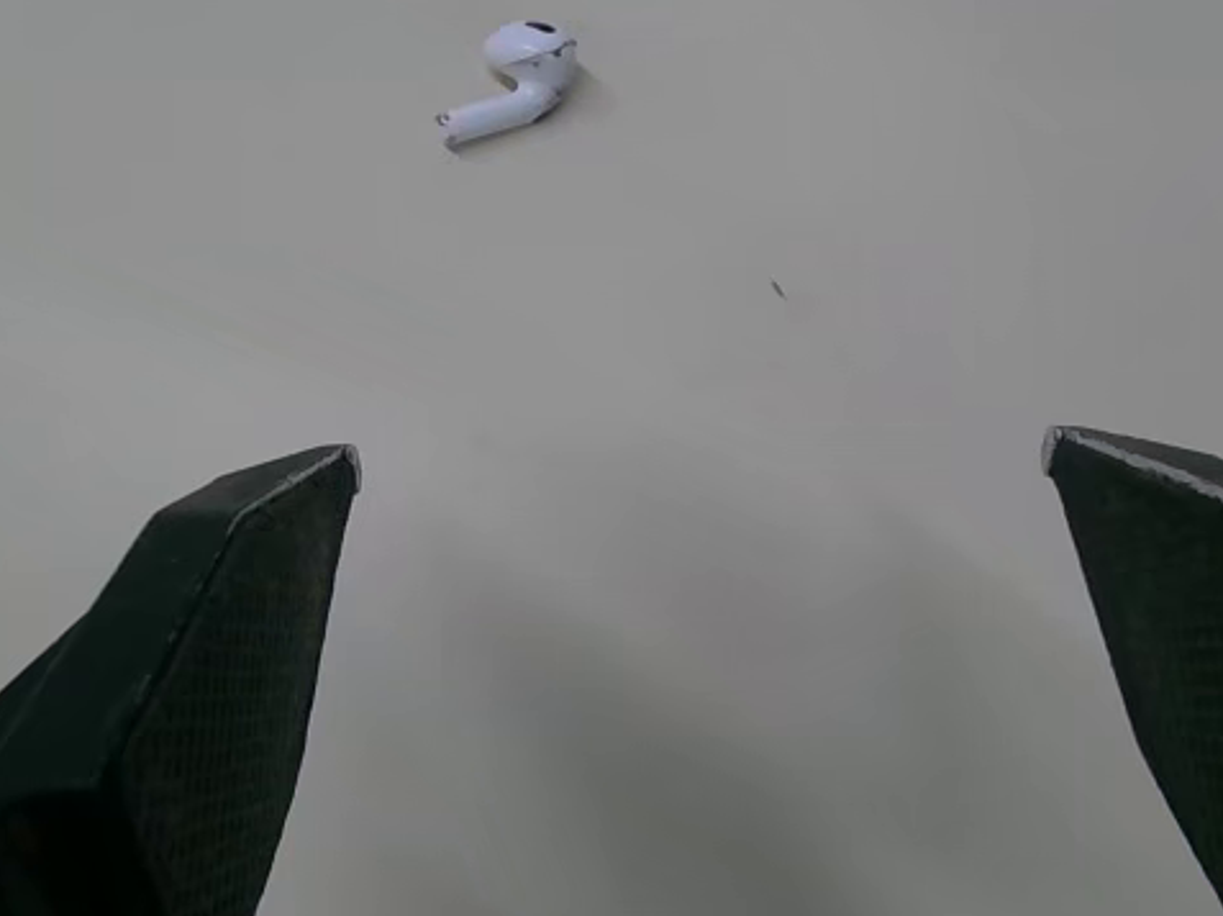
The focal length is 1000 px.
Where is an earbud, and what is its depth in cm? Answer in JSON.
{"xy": [529, 52], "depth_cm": 19.6}
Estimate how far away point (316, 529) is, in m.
0.091
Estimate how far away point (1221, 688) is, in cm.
7.3
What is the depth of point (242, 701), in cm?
7.3
